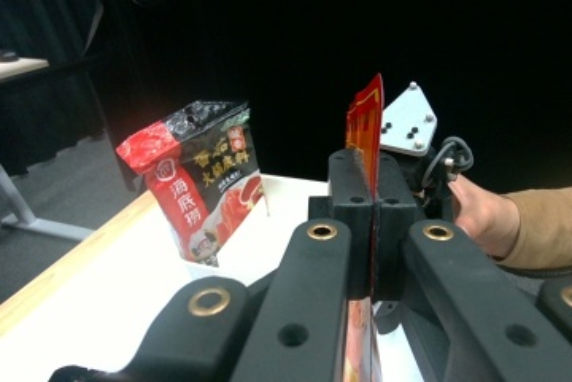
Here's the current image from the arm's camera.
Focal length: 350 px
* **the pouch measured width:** 13.5 centimeters
